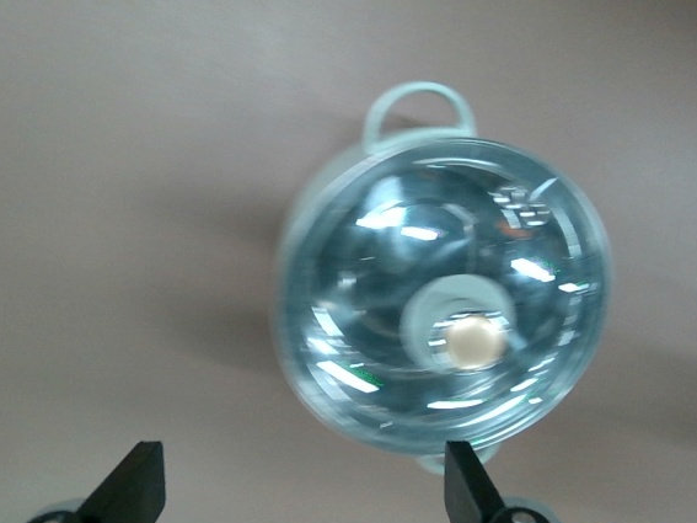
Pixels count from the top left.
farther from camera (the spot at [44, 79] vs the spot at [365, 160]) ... The spot at [44, 79].
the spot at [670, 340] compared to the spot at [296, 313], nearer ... The spot at [296, 313].
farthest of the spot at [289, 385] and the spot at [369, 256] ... The spot at [289, 385].
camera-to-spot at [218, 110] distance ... 40.5 centimeters.
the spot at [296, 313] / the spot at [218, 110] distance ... 19.3 centimeters.
